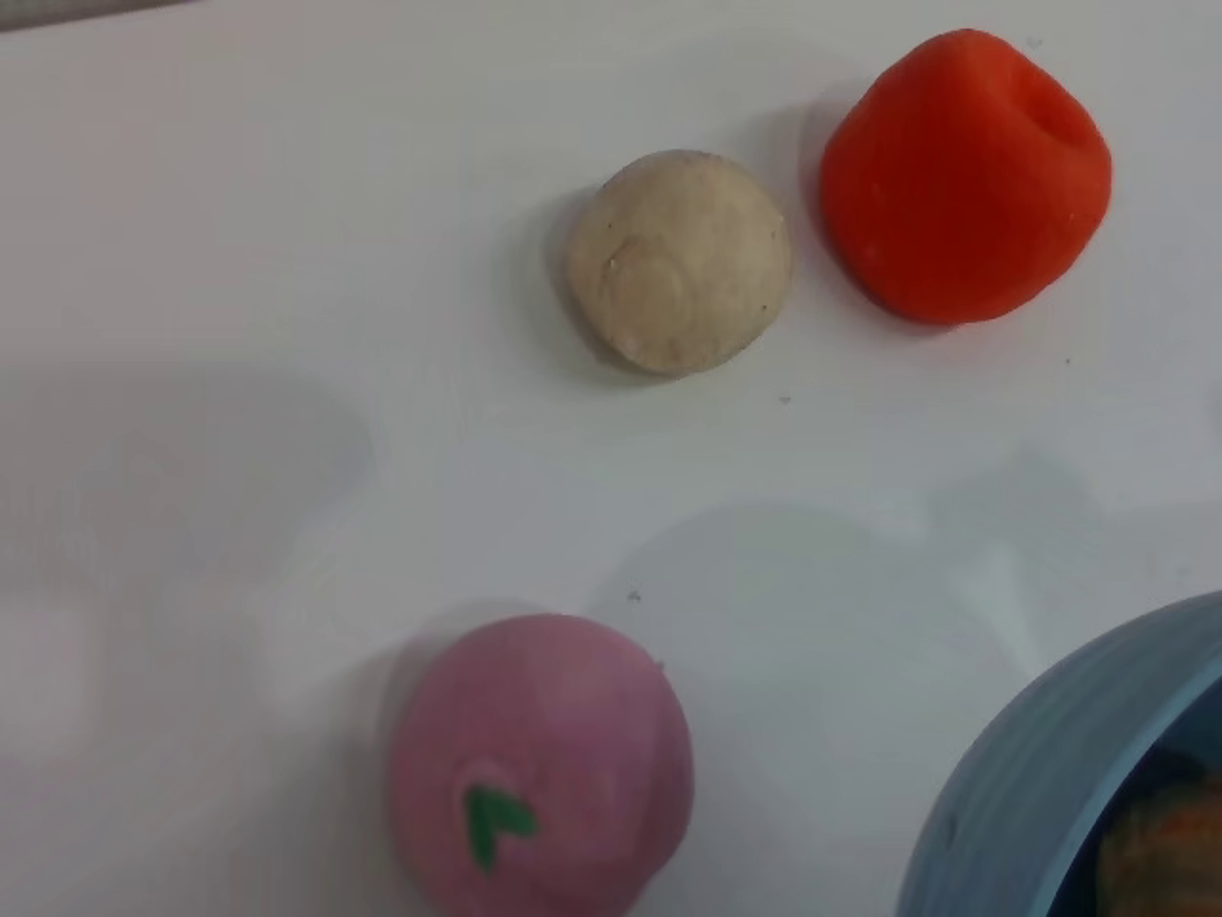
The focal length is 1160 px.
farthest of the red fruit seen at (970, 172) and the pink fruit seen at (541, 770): the red fruit
